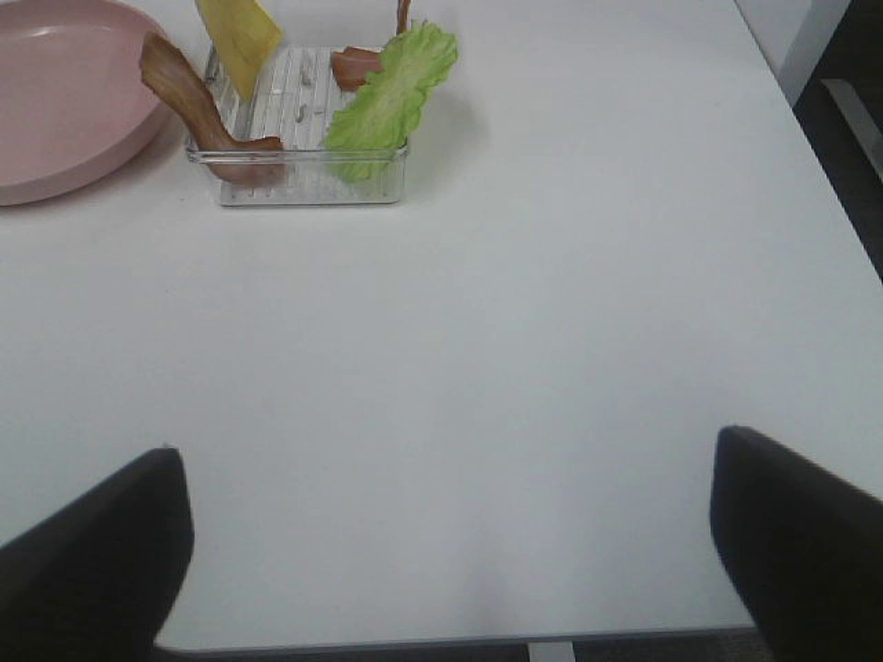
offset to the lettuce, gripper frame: Left 6 millimetres, up 62 millimetres, forward 357 millimetres
